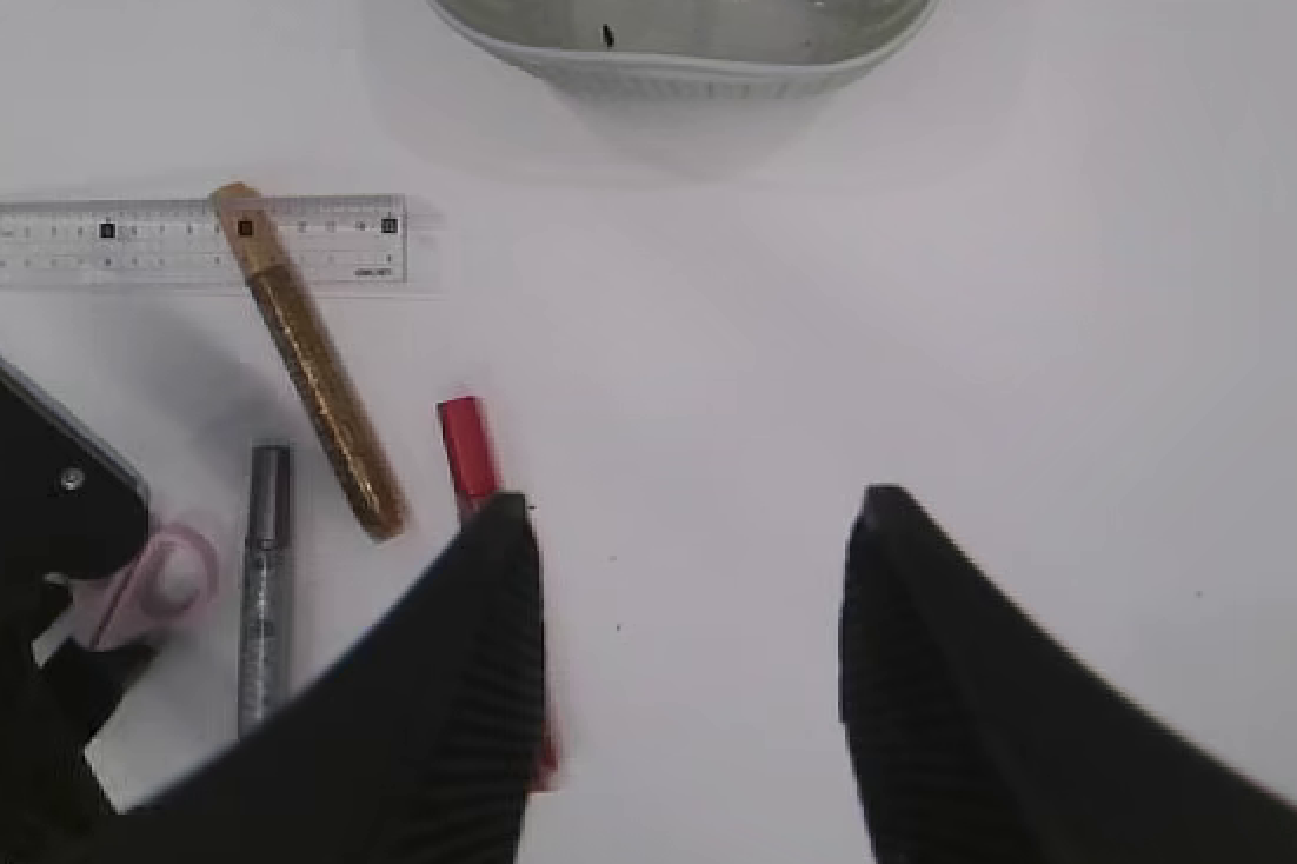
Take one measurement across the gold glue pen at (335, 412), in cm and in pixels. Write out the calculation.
True span ≈ 13.0 cm
Opposite edges: (230, 187), (394, 536)
Apparent span = √((394 − 230)² + (536 − 187)²) = 386 px
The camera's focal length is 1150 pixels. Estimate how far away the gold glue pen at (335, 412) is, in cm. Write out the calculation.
Distance from the camera = focal length × true span ÷ apparent span = 1150 × 13.0 ÷ 386 = 38.7 cm
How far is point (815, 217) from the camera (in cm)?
39.3
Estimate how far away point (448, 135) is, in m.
0.40
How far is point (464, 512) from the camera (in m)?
0.39
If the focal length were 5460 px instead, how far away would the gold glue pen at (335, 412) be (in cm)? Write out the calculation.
Distance from the camera = focal length × true span ÷ apparent span = 5460 × 13.0 ÷ 386 = 183.9 cm
